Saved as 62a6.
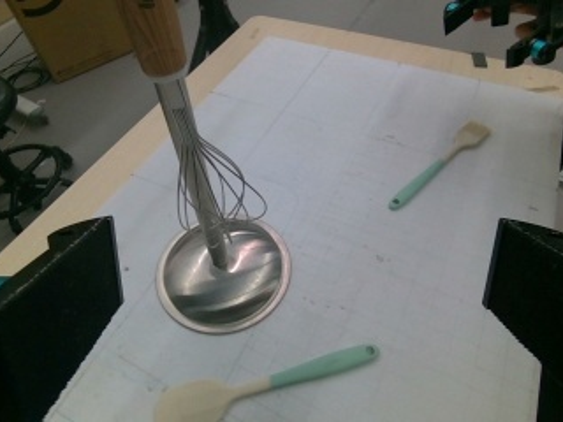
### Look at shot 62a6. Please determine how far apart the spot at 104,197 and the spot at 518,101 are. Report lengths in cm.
60.7 centimetres

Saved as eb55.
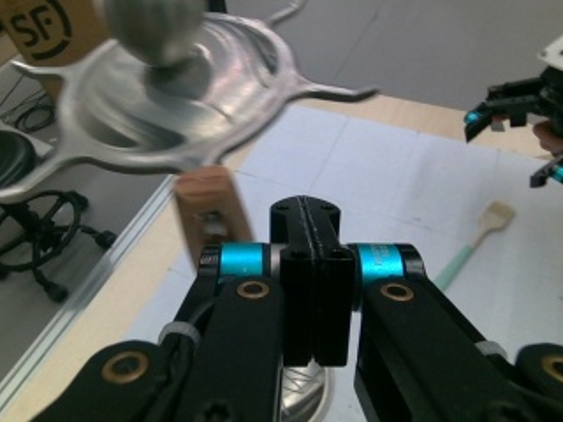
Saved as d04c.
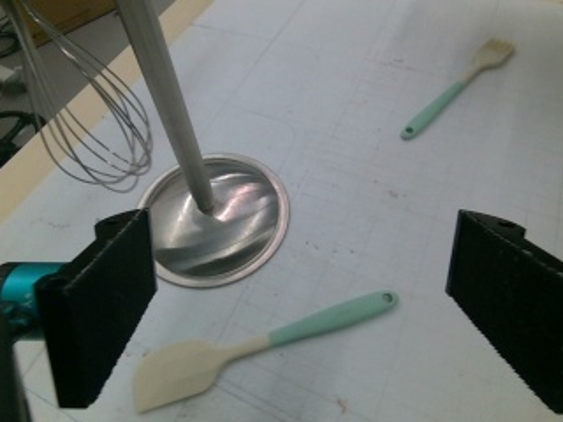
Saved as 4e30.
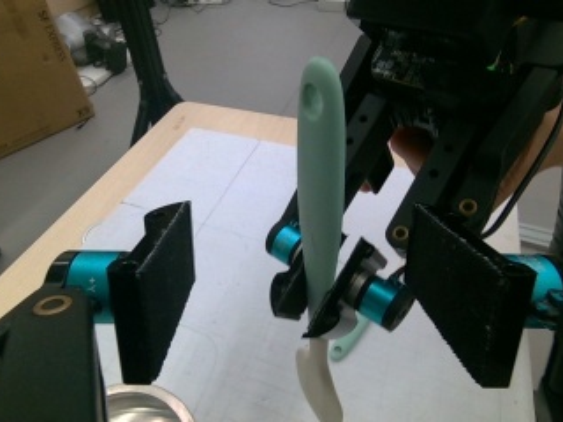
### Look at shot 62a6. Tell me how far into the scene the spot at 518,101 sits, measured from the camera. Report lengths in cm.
57.6 centimetres

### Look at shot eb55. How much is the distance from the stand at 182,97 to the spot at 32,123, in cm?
205.0 centimetres

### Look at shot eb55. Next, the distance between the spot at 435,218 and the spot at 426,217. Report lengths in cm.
1.2 centimetres

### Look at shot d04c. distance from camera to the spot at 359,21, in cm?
51.4 centimetres

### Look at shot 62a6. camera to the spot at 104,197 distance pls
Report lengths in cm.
49.7 centimetres

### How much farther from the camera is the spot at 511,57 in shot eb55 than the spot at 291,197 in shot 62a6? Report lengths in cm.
131.6 centimetres

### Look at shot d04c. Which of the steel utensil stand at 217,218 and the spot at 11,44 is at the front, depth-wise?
the steel utensil stand at 217,218

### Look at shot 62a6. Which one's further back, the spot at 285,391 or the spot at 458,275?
the spot at 458,275

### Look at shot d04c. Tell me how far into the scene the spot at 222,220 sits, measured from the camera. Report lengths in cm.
34.7 centimetres

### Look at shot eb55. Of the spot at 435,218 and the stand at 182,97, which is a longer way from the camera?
the spot at 435,218

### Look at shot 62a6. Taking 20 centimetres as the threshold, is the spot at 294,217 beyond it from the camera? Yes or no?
yes

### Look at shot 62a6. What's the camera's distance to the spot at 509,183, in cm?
48.1 centimetres

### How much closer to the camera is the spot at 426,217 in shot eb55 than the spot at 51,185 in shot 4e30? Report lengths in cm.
94.3 centimetres

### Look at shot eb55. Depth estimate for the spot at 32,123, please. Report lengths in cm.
177.6 centimetres

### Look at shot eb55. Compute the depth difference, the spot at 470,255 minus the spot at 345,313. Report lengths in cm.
42.9 centimetres

